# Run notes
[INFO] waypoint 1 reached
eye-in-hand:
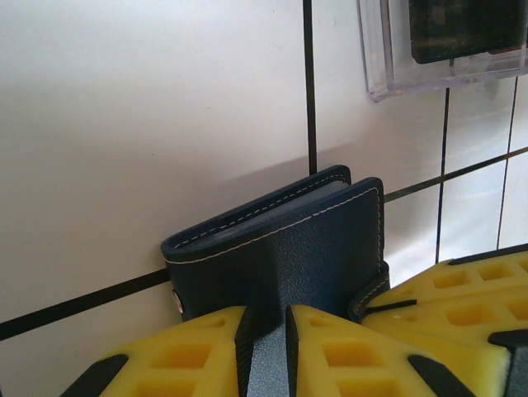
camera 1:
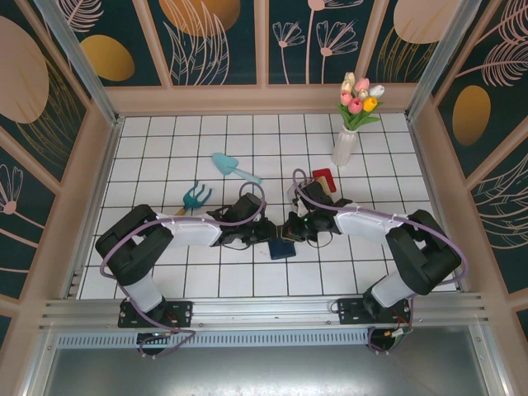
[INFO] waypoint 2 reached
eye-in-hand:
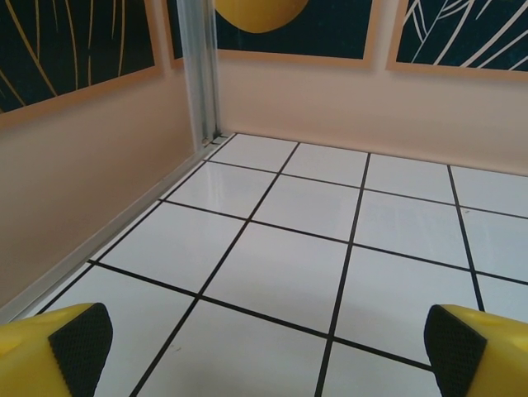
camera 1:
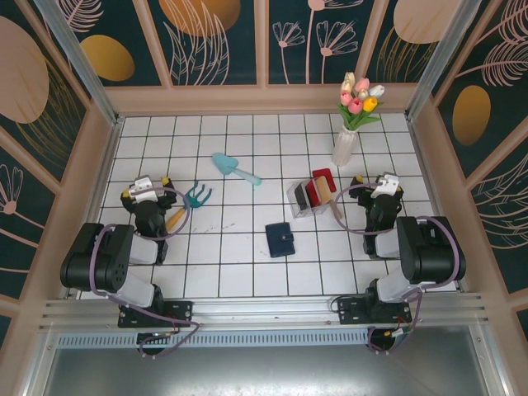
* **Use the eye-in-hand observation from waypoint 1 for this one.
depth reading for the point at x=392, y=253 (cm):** 16.0
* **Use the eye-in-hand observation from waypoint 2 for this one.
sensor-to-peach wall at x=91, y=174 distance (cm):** 35.0
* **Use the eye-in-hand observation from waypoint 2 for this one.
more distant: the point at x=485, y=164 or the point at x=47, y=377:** point at x=485, y=164
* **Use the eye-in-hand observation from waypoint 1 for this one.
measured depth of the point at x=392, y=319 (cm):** 9.2
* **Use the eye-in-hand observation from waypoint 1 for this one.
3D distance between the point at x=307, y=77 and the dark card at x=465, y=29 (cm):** 6.3
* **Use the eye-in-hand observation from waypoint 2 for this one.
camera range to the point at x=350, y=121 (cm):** 47.8
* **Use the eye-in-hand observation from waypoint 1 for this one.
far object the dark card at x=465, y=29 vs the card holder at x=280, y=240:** dark card
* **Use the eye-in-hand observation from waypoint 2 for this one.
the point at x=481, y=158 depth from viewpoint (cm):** 43.4
